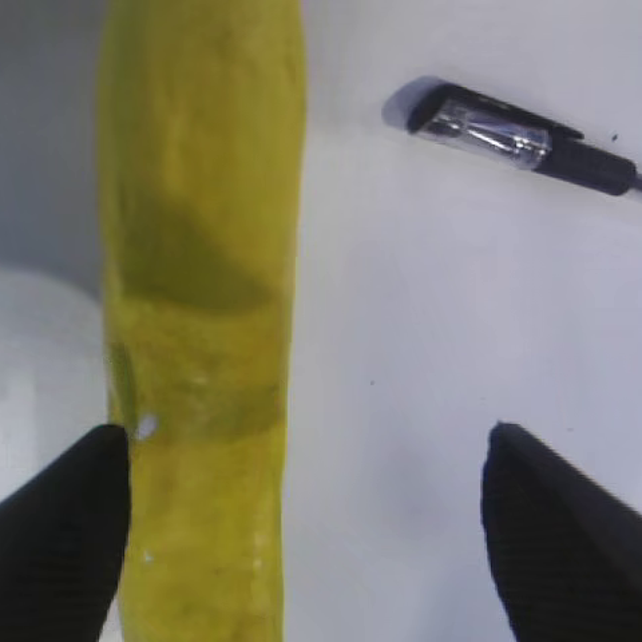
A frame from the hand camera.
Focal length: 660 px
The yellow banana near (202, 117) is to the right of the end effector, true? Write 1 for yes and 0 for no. 0
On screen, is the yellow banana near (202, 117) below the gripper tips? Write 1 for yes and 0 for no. 0
